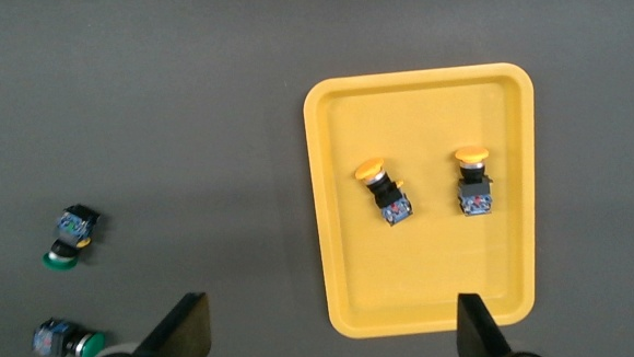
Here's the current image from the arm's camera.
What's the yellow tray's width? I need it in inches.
Approx. 10.6 inches

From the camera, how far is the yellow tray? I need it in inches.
Approx. 22.3 inches

